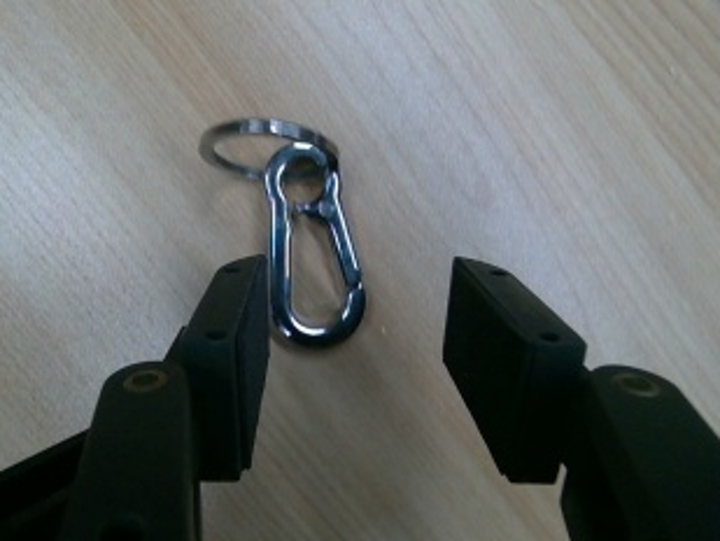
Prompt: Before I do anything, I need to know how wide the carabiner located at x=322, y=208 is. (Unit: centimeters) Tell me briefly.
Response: The physical width of the carabiner located at x=322, y=208 comes out to 2.0cm.

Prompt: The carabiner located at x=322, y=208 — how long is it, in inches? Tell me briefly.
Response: The physical length of the carabiner located at x=322, y=208 comes to roughly 1.9in.

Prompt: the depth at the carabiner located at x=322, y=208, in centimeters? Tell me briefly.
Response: The carabiner located at x=322, y=208 is at a depth of 12.3cm.

